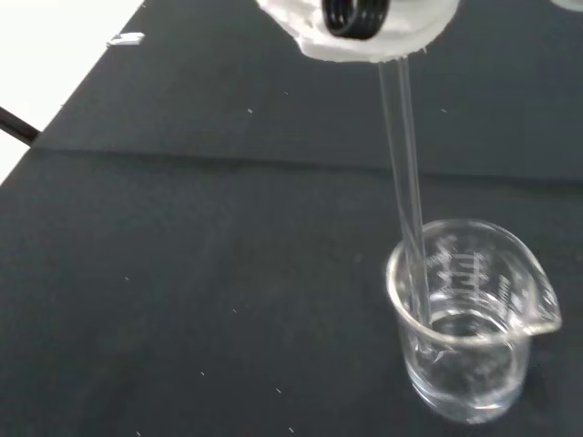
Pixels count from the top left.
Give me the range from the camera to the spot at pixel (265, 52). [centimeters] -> It's 58.7 cm away.
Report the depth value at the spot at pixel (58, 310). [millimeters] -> That's 425 mm.
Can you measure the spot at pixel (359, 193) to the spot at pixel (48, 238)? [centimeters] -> 26.6 cm
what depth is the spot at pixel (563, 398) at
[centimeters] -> About 30.9 cm.
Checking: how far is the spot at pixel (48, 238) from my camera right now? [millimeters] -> Around 478 mm.
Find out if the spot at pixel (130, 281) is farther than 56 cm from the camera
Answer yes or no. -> No
